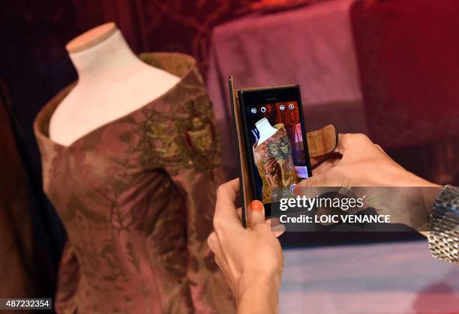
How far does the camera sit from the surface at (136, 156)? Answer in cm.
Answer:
From the viewpoint of this photo, the surface at (136, 156) is 101.7 cm away.
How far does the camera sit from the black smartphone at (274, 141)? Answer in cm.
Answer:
From the viewpoint of this photo, the black smartphone at (274, 141) is 73.2 cm away.
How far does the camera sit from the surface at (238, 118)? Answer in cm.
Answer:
From the viewpoint of this photo, the surface at (238, 118) is 72.9 cm away.
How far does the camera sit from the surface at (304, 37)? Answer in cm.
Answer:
From the viewpoint of this photo, the surface at (304, 37) is 104.3 cm away.
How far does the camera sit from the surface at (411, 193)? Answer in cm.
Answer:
From the viewpoint of this photo, the surface at (411, 193) is 70.1 cm away.
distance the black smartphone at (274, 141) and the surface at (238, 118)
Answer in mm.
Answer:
The surface at (238, 118) lies at a distance from the black smartphone at (274, 141) of about 43 mm.
